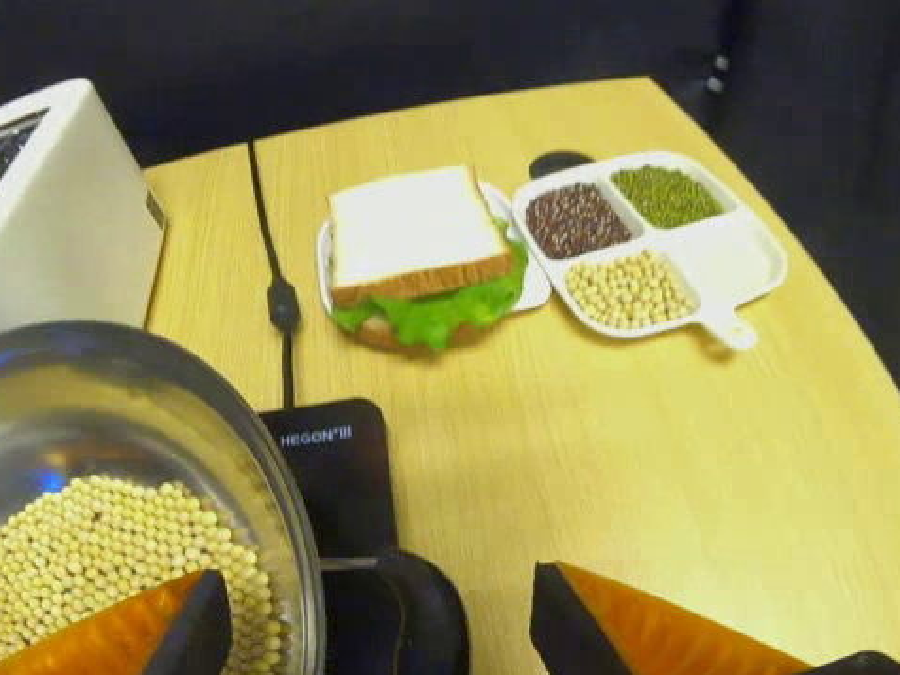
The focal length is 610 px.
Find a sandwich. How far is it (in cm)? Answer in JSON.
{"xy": [422, 258], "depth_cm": 33.2}
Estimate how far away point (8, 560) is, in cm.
24.4
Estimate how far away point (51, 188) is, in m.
0.32
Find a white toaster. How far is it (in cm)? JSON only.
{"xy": [29, 229], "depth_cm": 29.1}
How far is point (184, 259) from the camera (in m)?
0.46
